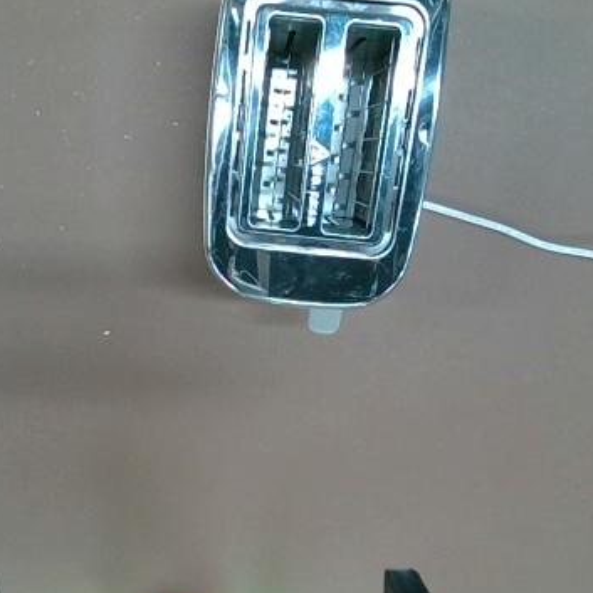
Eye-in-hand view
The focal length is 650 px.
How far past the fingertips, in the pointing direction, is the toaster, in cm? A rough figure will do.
That'd be 32 cm.
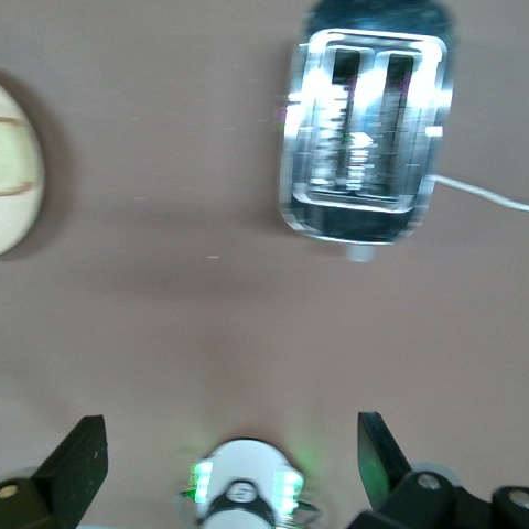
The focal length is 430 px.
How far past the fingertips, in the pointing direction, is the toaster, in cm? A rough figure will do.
That'd be 31 cm.
